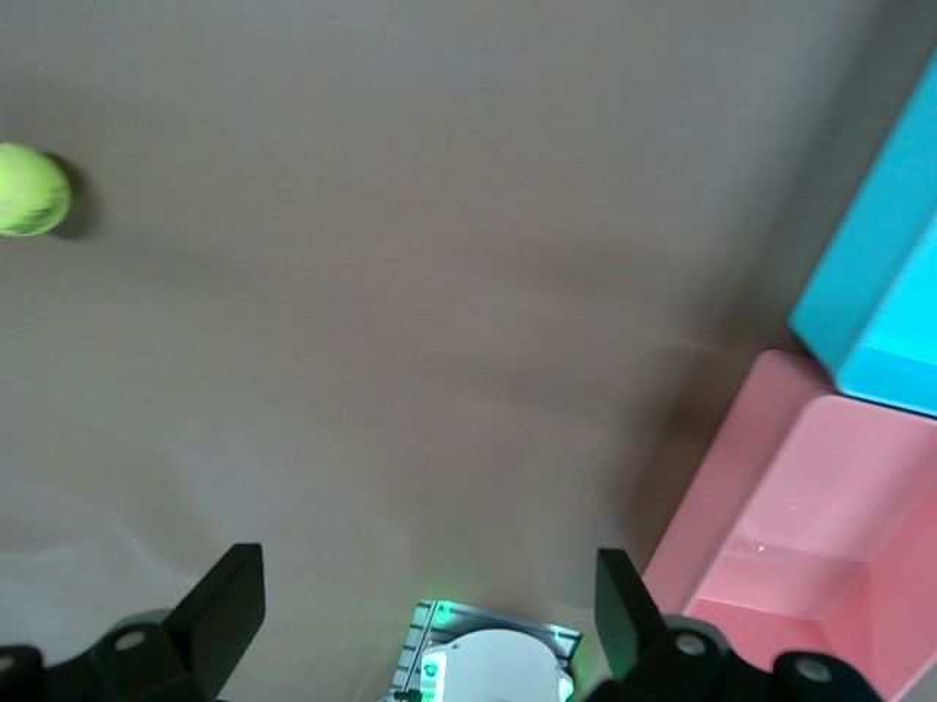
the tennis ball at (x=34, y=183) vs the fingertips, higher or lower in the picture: higher
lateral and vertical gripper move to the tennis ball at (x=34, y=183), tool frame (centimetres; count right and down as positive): (-30.0, -15.3)
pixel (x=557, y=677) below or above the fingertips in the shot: below
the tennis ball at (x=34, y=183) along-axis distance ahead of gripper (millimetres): 260
